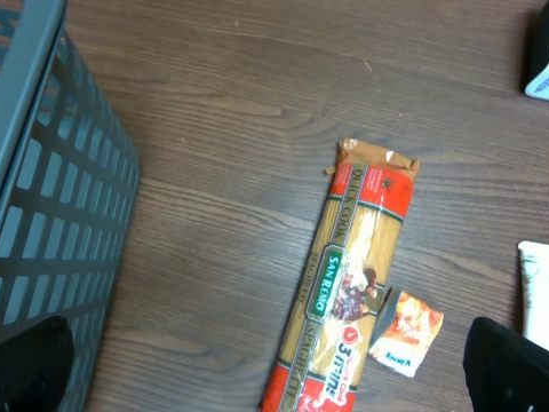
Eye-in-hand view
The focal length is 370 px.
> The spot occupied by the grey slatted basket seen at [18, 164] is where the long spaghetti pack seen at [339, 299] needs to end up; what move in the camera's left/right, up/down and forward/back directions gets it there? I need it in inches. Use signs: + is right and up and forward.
(-7.2, +4.4, -8.2)
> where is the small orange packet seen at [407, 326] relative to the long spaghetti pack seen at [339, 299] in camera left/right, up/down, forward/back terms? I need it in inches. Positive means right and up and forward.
(+2.7, -1.1, +0.0)
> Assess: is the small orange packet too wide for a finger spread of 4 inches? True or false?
false
